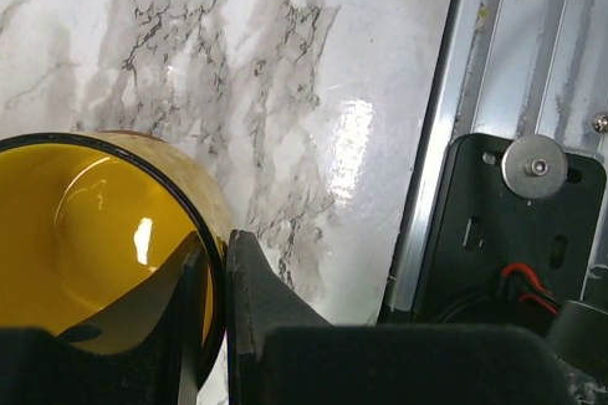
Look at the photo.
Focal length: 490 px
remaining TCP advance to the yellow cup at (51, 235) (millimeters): 21
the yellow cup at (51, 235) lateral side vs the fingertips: left
